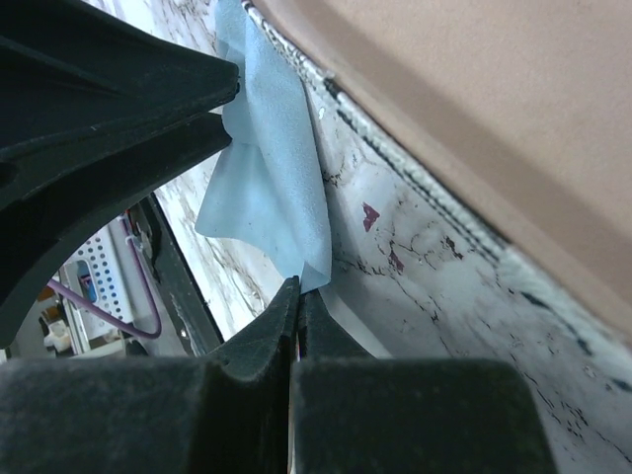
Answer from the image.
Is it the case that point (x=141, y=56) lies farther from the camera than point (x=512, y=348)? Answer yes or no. Yes.
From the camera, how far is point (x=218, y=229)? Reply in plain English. It's about 0.191 m away.
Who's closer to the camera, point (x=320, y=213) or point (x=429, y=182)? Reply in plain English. Point (x=429, y=182), it seems.
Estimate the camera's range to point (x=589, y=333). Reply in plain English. 0.080 m from the camera.
